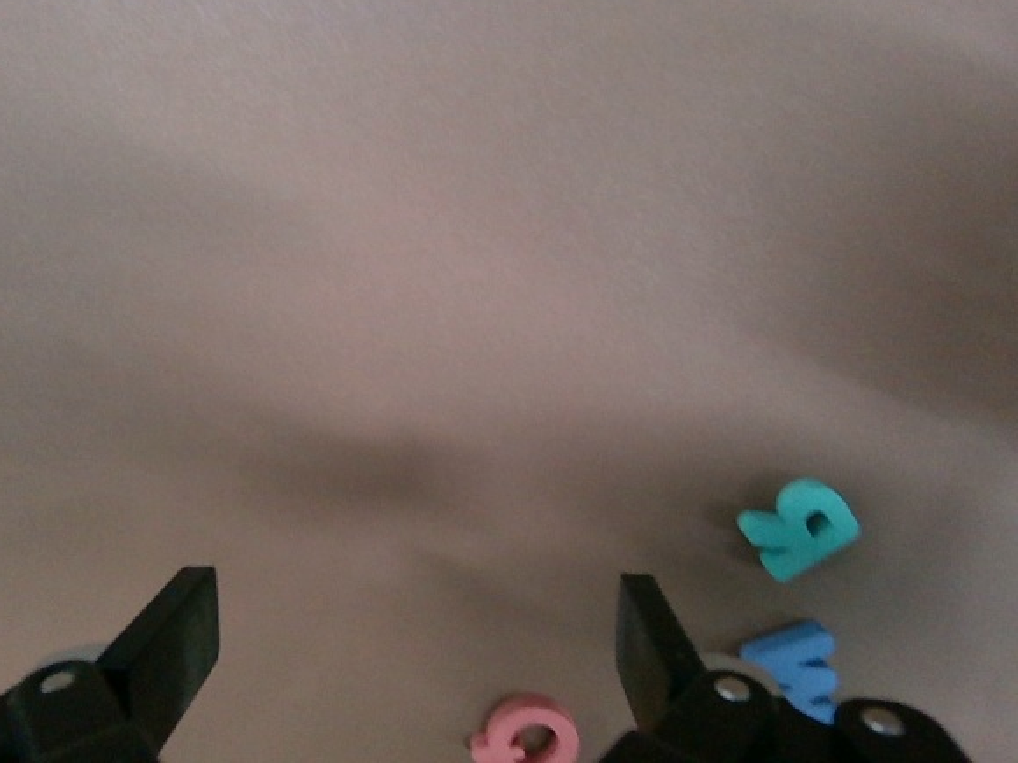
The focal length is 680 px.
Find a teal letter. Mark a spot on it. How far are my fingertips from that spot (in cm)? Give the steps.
Where the fingertips would meet: at (419, 606), depth ≈ 16.4 cm
Teal letter: at (801, 530), depth ≈ 23.2 cm
Ahead = object depth − fingertip depth = 23.2 − 16.4 = 6.8 cm
Right of the fingertips ≈ 12.7 cm
Down from the fingertips ≈ 0.0 cm
Total distance = √(ahead² + right² + down²) = √(6.8² + 12.7² + 0.0²) = 14.4 cm
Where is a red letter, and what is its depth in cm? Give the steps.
Position in the image: (525, 735)
Opposite edges: (483, 728), (576, 728)
Size in the image = 576 − 483 = 93 px
Actual size ≈ 3.4 cm
Distance = focal length × actual size / size in the image = 680 × 3.4 / 93 = 24.9 cm
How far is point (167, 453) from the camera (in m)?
0.228
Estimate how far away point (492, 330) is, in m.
0.222
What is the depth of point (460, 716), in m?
0.250
